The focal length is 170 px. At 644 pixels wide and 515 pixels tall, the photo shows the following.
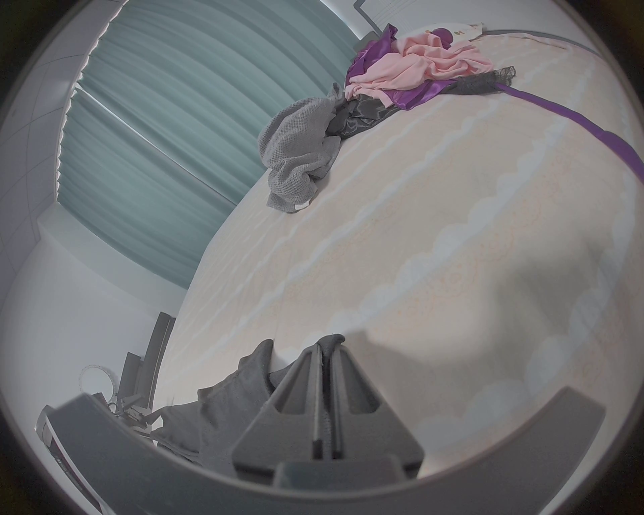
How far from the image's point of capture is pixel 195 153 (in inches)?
42.61

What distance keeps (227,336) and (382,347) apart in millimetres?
220

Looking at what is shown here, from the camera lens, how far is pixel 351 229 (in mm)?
153

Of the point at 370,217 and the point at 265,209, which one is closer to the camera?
the point at 370,217

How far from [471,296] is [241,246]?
41.0 centimetres

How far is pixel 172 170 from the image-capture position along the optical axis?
45.39 inches

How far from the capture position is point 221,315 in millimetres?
269

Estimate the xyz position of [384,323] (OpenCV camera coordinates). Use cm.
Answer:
(3.6, 3.8, 9.2)

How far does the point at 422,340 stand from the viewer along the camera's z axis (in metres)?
0.073

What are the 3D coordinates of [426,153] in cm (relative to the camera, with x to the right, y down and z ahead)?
(9.8, -9.7, 13.2)

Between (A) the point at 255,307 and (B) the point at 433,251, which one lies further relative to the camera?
(A) the point at 255,307

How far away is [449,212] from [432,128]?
0.128 metres

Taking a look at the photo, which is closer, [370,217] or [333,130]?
[370,217]

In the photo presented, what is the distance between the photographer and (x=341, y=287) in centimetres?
12.7

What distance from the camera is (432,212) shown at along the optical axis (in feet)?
0.338

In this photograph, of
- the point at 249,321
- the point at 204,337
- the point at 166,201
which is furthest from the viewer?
the point at 166,201

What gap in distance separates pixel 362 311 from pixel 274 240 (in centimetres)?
19.0

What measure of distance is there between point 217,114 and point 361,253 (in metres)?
1.527

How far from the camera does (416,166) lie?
0.438ft

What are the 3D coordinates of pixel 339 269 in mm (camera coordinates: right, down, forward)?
(14, 10, 138)

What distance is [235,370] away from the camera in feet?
0.539

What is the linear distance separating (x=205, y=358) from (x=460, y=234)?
1.203 ft

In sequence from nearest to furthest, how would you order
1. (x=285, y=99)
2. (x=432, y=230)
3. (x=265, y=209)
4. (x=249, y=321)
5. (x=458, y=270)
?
(x=458, y=270) → (x=432, y=230) → (x=249, y=321) → (x=265, y=209) → (x=285, y=99)
